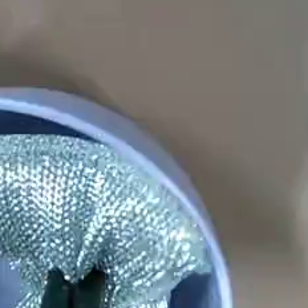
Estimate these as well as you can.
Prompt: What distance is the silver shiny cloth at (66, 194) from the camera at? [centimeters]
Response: 15.9 centimeters

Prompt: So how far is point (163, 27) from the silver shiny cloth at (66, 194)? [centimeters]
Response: 6.8 centimeters

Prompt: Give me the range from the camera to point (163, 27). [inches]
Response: 7.1 inches

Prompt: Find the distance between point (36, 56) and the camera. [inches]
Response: 7.5 inches

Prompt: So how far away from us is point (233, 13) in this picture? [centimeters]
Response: 17.6 centimeters

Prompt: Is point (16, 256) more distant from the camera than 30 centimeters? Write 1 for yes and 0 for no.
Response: 0

